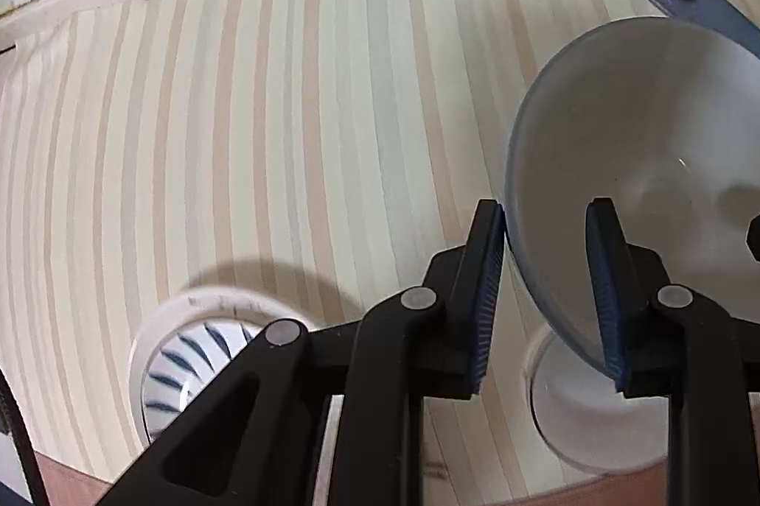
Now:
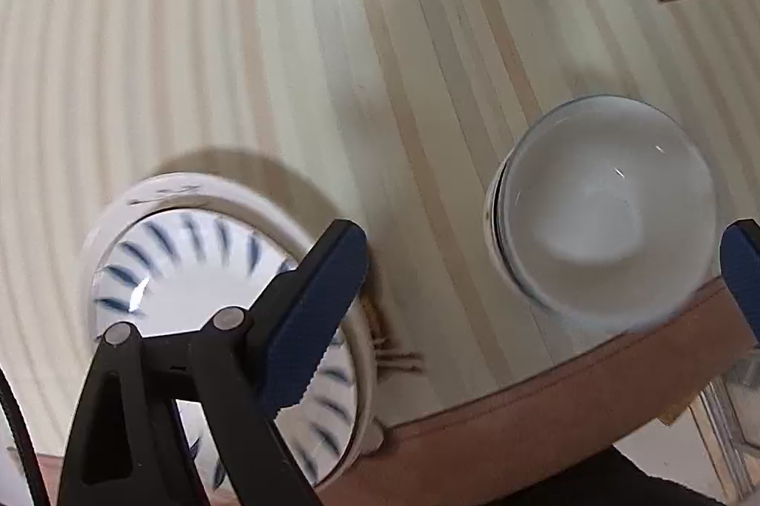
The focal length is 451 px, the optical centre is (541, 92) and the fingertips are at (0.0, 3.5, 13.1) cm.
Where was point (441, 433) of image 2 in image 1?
out of view
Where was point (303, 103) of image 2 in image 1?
[362, 231]
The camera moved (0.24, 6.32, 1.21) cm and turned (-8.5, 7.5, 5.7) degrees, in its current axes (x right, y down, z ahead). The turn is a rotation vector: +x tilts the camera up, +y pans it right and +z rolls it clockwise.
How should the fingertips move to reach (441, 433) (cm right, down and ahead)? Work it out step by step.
Same point in image 1: out of view, so can't triangulate
Depth ≈ 22.5 cm
Right of the camera ≈ -6.5 cm
Down from the camera ≈ 22.1 cm
From the fingertips = (right, down, depth) − fingertips = (-6.5, 22.1, 22.5) − (0.0, 3.5, 13.1) = (-6.5, 18.6, 9.4) cm
If I closed now, would that point be between the fingertips? no
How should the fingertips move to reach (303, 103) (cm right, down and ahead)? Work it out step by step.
Same point in image 1: (362, 231)
Lens distortion: too large to triangulate
Depth ≈ 27.3 cm
Right of the camera ≈ -16.0 cm
Down from the camera ≈ 0.7 cm
From the fingertips = (right, down, depth) − fingertips = (-16.0, 0.7, 27.3) − (0.0, 3.5, 13.1) = (-16.0, -2.8, 14.2) cm
If I closed now, would that point be between the fingertips? no
